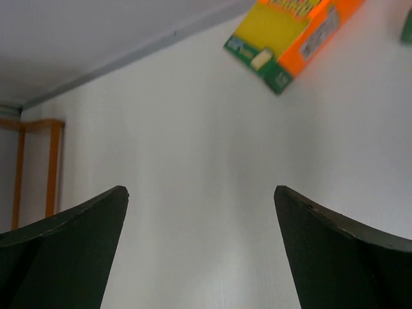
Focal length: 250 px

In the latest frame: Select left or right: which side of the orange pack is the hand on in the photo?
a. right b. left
b.

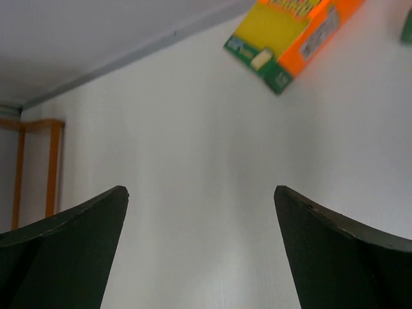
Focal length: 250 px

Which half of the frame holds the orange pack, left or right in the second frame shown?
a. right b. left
a.

